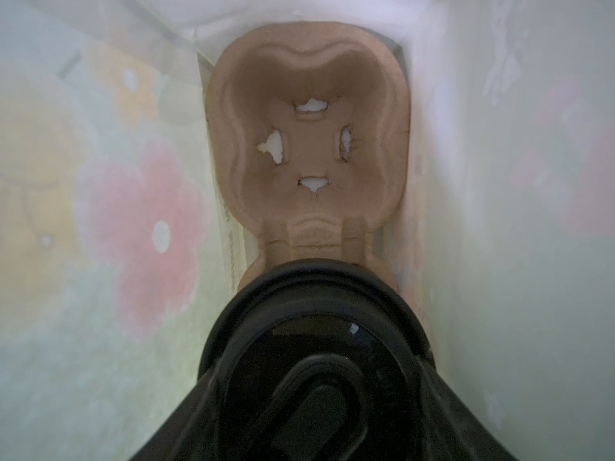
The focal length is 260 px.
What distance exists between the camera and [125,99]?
91mm

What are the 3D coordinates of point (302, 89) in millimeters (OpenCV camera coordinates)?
(-3, -79, 154)

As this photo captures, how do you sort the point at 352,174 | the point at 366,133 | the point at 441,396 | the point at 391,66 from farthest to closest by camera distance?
the point at 352,174 → the point at 366,133 → the point at 391,66 → the point at 441,396

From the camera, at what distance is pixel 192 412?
0.06 metres

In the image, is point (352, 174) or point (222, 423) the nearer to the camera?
point (222, 423)

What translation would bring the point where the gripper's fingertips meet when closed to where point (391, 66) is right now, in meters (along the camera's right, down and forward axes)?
(0.039, -0.126, 0.032)

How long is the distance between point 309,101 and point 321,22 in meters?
0.05

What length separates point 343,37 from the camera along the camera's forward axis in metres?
0.13

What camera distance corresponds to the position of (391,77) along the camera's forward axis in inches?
5.04

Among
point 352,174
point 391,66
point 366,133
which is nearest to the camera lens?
point 391,66

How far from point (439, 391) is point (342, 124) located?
0.15 meters

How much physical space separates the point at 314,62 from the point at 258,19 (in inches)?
1.26

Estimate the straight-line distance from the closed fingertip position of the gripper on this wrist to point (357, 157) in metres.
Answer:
0.12

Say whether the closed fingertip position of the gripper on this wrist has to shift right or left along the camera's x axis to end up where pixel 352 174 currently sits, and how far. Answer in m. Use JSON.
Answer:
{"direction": "right", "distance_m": 0.029}

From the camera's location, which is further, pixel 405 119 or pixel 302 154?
pixel 302 154

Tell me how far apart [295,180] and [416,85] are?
0.303ft

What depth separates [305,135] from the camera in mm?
178

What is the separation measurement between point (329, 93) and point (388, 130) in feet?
0.15

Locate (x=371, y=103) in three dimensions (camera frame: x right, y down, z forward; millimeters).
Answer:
(36, -67, 143)

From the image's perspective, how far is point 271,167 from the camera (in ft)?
0.59

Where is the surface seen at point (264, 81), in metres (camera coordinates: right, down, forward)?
(-0.024, -0.079, 0.147)

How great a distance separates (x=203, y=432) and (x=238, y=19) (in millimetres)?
150

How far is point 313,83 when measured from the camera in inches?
5.86

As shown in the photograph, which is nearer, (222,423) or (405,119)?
(222,423)

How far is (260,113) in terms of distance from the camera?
16.3 cm

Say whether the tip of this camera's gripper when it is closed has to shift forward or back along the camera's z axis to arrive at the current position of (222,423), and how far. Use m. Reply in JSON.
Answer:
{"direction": "back", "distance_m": 0.024}

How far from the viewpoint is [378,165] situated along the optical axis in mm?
147
